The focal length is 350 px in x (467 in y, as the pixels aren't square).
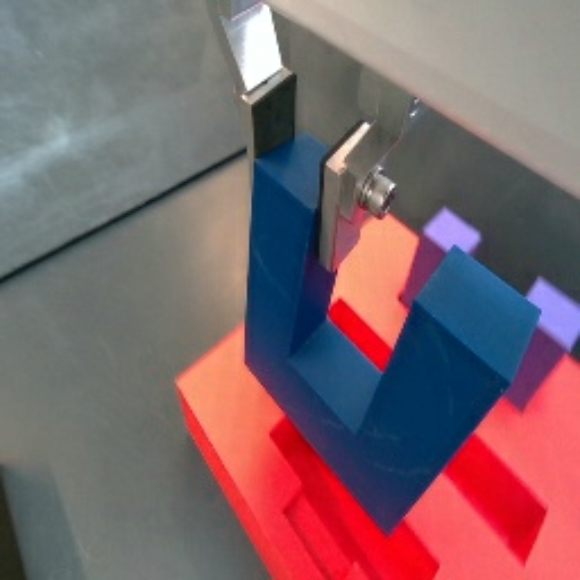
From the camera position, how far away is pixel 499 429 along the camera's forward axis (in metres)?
0.231

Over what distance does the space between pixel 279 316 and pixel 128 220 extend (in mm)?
308

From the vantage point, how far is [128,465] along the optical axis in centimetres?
26.3

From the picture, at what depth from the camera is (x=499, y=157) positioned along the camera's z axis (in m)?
0.333

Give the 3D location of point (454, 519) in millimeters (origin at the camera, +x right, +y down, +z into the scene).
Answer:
(98, 99, 201)

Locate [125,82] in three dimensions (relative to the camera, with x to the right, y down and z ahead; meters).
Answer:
(-0.186, -0.184, 0.414)

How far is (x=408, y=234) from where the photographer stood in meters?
0.329

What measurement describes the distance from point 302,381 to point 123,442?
0.176 metres

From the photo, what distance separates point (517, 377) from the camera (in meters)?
0.229

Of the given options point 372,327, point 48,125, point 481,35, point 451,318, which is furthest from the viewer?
point 48,125

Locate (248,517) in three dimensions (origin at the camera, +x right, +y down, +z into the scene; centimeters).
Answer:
(-2.2, 10.5, 21.5)

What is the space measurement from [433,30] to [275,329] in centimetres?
12.0

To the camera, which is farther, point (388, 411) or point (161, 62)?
point (161, 62)

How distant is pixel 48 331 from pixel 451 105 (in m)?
0.359

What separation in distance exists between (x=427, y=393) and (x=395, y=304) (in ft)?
0.568

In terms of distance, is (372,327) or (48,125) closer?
(372,327)

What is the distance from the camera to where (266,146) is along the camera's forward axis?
13.9 cm

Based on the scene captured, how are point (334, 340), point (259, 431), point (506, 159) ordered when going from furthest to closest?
point (506, 159) → point (259, 431) → point (334, 340)

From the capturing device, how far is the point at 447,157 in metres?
0.367

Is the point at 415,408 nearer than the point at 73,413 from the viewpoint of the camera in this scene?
Yes

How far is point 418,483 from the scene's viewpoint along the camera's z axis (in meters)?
0.136

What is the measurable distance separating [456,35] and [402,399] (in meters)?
0.092

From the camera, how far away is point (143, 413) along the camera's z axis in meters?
0.285
